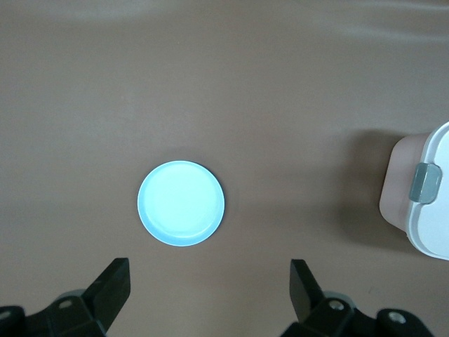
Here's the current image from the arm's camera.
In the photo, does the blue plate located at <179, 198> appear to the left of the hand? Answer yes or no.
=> Yes.
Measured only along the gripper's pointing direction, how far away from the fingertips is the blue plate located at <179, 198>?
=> Roughly 43.0 centimeters.
